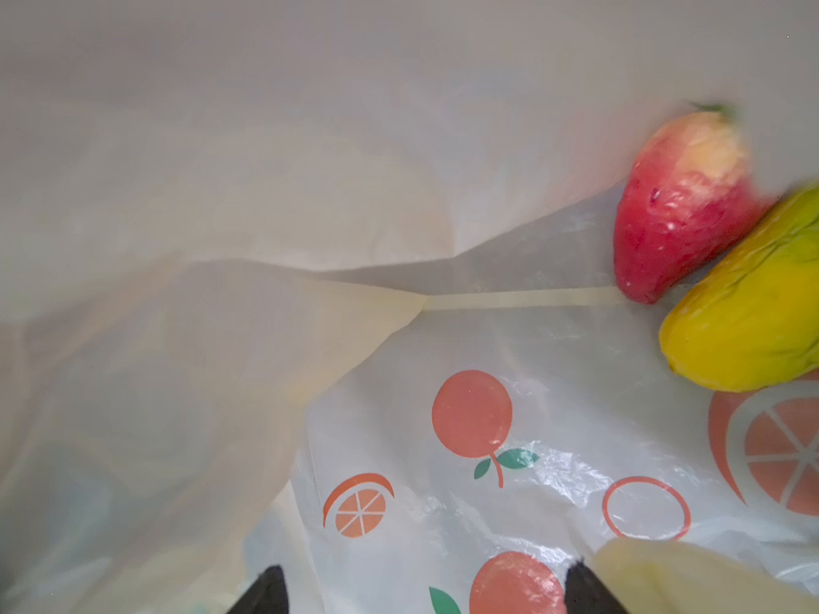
Which direction in the camera image, left or right, would you advise sending the gripper so it ends up farther from the red fruit at (692,206)?
Left.
Which direction of camera yaw, right or left, would take the red fruit at (692,206) farther from the middle of the image?
Left.
